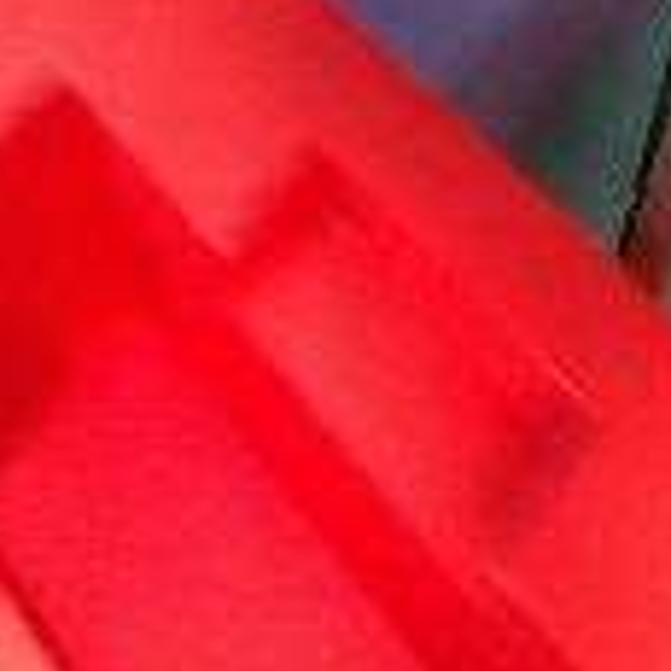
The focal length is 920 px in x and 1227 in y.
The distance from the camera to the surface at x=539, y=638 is 0.09 m.
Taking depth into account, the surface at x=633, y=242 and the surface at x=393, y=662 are 0.06 m apart.
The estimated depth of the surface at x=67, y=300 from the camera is 0.14 m.
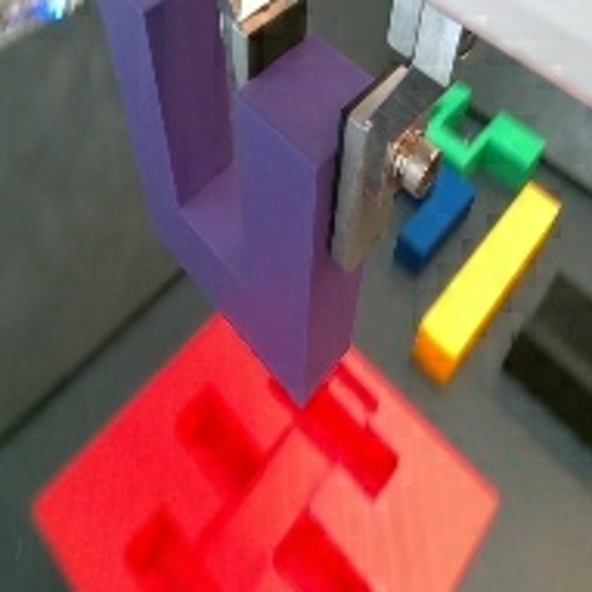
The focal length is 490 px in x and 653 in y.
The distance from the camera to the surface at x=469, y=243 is 0.53 m.
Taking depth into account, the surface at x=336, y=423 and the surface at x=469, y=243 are 0.23 m apart.
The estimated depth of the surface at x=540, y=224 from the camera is 0.49 m.
